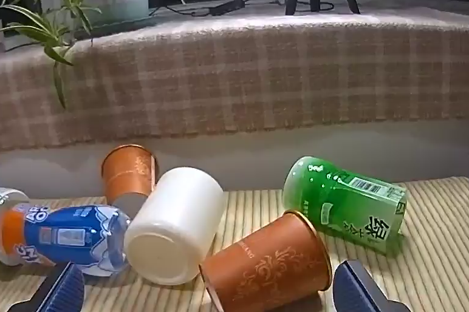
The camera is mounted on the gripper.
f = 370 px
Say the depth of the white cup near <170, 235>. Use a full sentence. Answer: From where the picture was taken, the white cup near <170, 235> is about 294mm away.
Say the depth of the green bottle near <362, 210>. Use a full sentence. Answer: From where the picture was taken, the green bottle near <362, 210> is about 319mm away.
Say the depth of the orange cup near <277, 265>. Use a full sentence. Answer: From where the picture was taken, the orange cup near <277, 265> is about 258mm away.
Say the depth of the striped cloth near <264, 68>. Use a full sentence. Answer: From where the picture was taken, the striped cloth near <264, 68> is about 435mm away.
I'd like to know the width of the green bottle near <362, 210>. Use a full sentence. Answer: To fit around the green bottle near <362, 210>, the fingers should spread 63mm.
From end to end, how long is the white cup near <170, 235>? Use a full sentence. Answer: Taking its longest dimension, the white cup near <170, 235> measures about 115mm.
